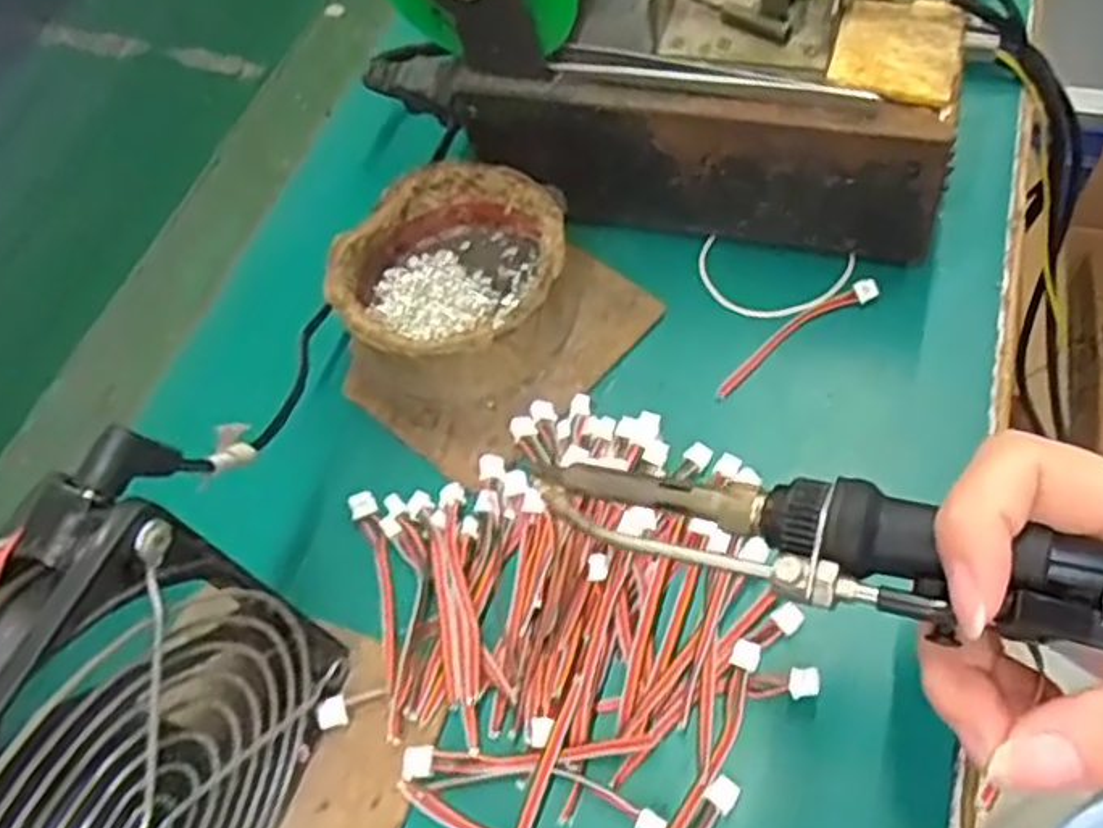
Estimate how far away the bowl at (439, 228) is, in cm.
34.2
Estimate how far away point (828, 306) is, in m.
0.339
